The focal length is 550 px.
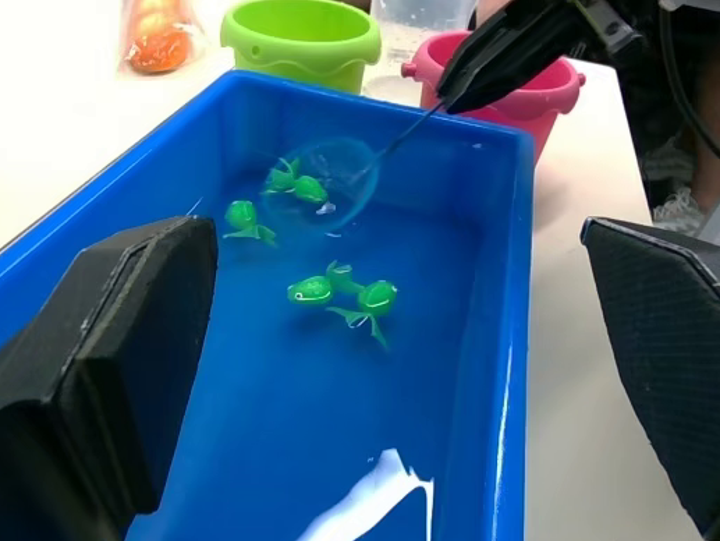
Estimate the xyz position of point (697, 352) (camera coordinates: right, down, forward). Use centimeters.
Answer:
(4.2, 1.0, 6.8)

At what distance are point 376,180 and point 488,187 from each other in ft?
0.221

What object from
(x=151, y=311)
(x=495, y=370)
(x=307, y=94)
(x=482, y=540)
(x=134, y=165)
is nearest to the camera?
(x=151, y=311)

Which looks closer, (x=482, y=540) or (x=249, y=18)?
(x=482, y=540)

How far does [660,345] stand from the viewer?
75 millimetres

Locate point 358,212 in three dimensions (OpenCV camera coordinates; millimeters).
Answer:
(-1, -36, 334)

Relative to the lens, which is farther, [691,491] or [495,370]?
[495,370]

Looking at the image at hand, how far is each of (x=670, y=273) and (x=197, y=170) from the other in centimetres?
26.8

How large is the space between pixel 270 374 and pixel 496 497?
11.9 cm

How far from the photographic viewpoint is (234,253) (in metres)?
0.300

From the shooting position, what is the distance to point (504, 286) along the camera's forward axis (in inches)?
8.33

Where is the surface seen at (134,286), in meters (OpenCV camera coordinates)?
(-0.027, 0.002, 0.065)

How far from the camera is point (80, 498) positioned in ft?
0.203

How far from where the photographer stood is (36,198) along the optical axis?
340mm

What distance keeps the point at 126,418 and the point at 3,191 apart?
13.88 inches

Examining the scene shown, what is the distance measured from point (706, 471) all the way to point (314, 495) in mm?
156

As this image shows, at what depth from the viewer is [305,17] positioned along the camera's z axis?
427 mm

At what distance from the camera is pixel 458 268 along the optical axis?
301 millimetres

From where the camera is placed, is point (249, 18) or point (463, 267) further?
point (249, 18)

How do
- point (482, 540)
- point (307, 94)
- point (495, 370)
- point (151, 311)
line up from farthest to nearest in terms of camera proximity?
1. point (307, 94)
2. point (495, 370)
3. point (482, 540)
4. point (151, 311)

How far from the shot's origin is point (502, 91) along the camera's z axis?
279 mm

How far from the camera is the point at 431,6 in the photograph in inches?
17.98

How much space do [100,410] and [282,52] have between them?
0.319 meters
